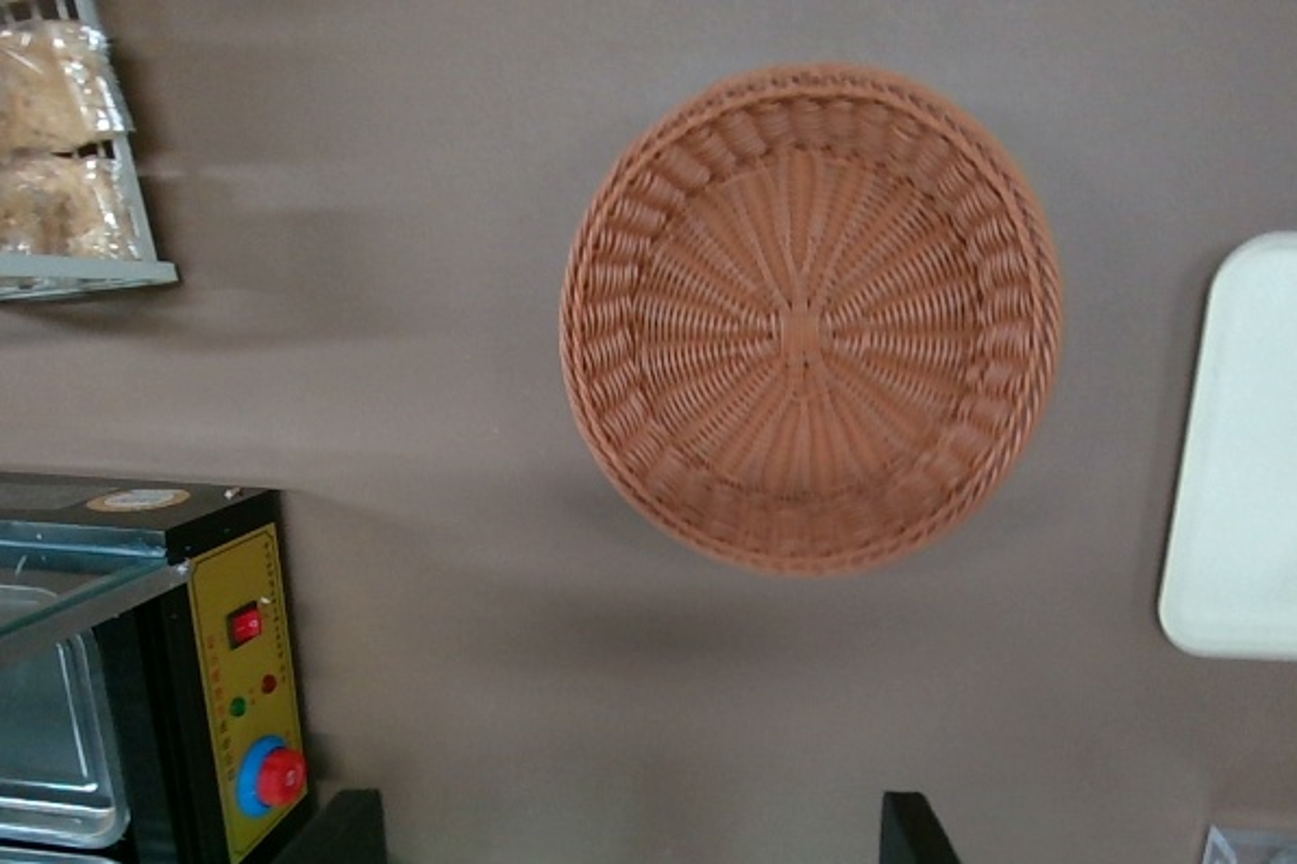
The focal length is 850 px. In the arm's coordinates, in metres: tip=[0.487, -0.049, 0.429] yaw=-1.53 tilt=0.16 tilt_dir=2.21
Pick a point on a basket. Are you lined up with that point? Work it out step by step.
Basket: at (810, 318)
Spot straight below the gripper: (764, 452)
Gap right in the image ≈ 0.030 m
Gap up in the image ≈ 0.087 m
Image right, in the arm's axes = (cos(yaw), sin(yaw)) = (cos(-1.53), sin(-1.53)) = (0.041, -0.999)
Image up, in the arm's axes = (-sin(yaw), cos(yaw)) = (0.999, 0.041)
Move = gap right · image right + gap up · image up = 0.030 · (0.041, -0.999) + 0.087 · (0.999, 0.041) = (0.088, -0.026) m
Target = tip + move = (0.487, -0.049) + (0.088, -0.026) = (0.575, -0.075) m
Distance to move = √(0.088² + (-0.026)²) = 0.092 m
Lined up (within 0.02 m)? 0.092 ≥ 0.02, so no
